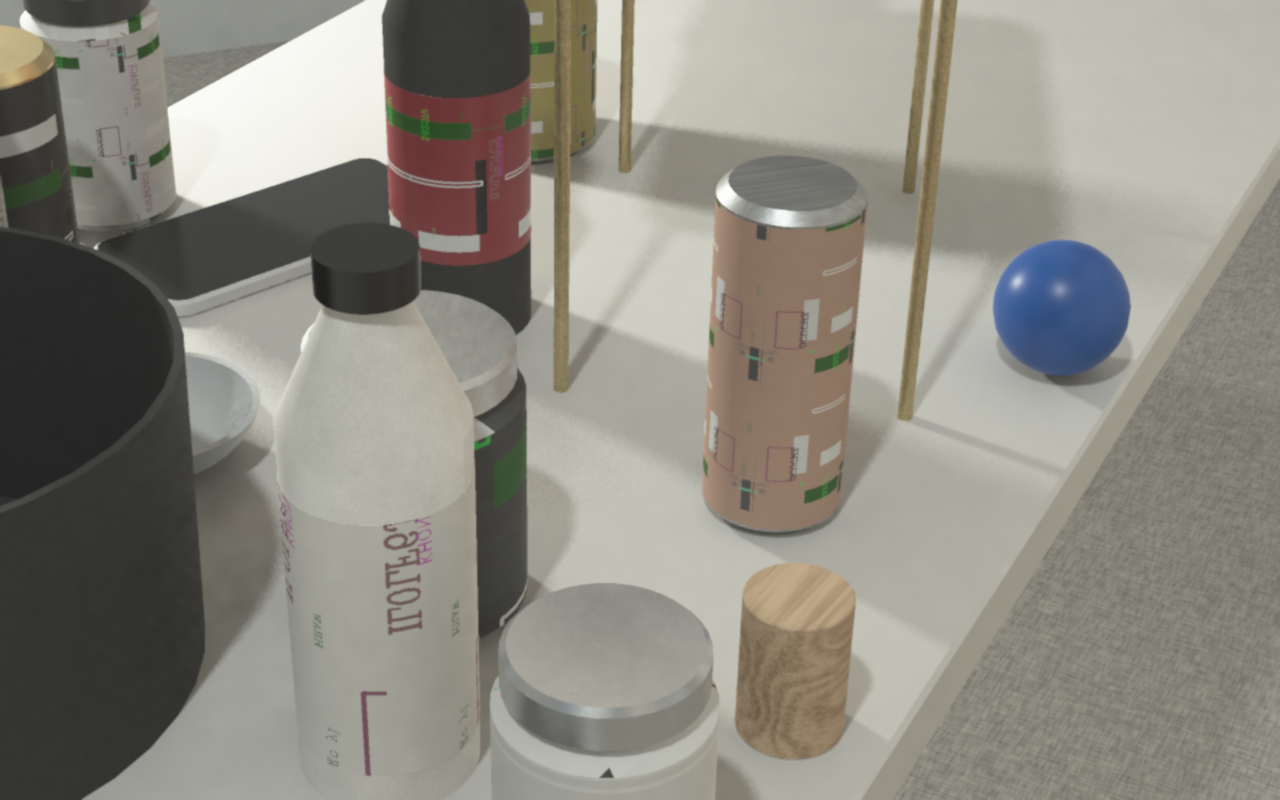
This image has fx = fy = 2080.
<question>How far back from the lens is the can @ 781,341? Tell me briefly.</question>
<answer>About 72.8 cm.</answer>
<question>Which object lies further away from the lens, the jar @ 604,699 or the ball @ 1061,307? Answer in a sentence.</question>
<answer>It would be the ball.</answer>
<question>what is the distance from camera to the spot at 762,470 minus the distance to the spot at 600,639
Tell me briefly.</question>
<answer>19.4 cm, approximately.</answer>
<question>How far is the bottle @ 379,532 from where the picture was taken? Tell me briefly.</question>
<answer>Looks like 58.8 cm.</answer>
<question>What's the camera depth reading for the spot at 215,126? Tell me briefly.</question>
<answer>About 107.7 cm from the camera.</answer>
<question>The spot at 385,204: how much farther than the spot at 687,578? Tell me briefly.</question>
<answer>by 23.5 cm</answer>
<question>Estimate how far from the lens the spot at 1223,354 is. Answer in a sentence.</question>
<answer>It's 249.5 cm away.</answer>
